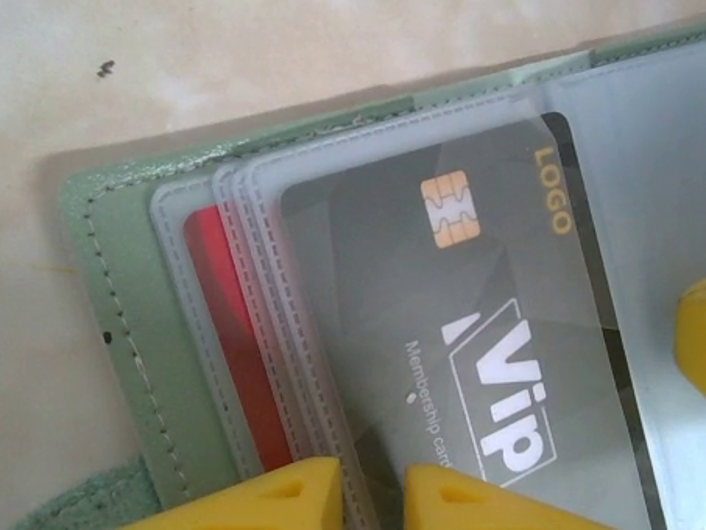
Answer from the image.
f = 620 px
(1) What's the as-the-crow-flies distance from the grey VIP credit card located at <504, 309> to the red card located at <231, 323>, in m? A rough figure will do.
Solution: 0.04 meters
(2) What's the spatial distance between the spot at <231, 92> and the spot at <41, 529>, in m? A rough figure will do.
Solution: 0.07 meters
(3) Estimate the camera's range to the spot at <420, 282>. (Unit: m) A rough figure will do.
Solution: 0.10 meters
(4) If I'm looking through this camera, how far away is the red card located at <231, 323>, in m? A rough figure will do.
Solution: 0.09 meters
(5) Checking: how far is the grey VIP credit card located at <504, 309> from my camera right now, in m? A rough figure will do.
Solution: 0.10 meters
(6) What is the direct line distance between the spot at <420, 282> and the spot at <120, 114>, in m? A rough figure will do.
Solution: 0.05 meters
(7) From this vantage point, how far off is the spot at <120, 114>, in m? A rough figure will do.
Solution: 0.09 meters
